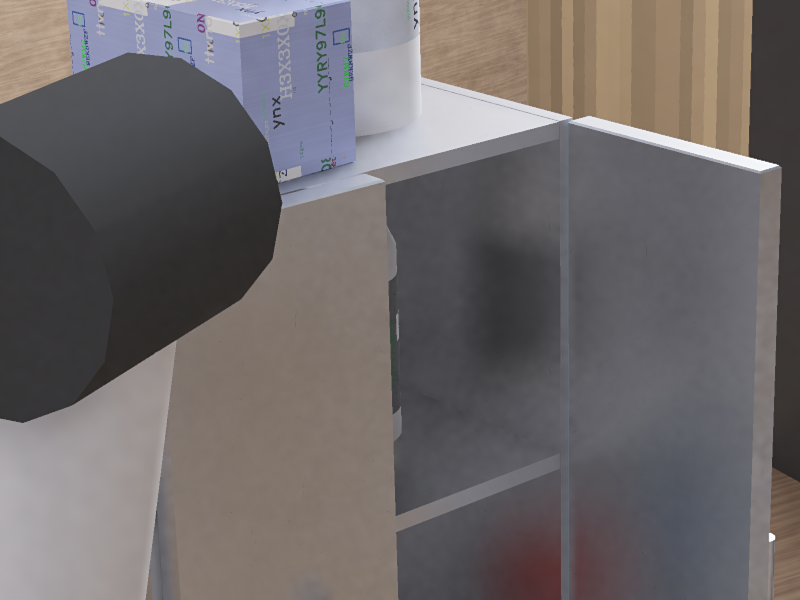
Along the camera's viewing axis, the point at column 614, row 110 is 473 centimetres out.
The distance of the point at column 618, row 155 from the point at column 634, row 530 is about 19 centimetres.
Relative to the camera, the point at column 572, row 457 sits at a depth of 110 centimetres.
In camera coordinates, the point at column 532, row 46 has a depth of 483 centimetres.
The distance between the camera and the point at column 634, row 530 comes out to 108 centimetres.
